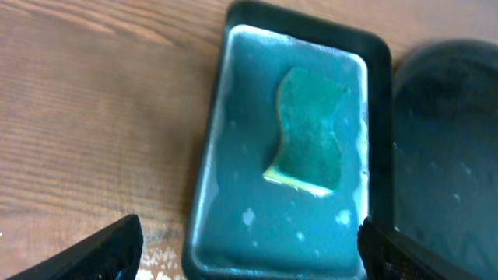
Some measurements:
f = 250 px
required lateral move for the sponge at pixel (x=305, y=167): right
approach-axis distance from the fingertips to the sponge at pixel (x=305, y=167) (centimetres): 13.1
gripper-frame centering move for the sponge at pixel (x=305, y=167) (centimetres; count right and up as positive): [5.1, -5.5]
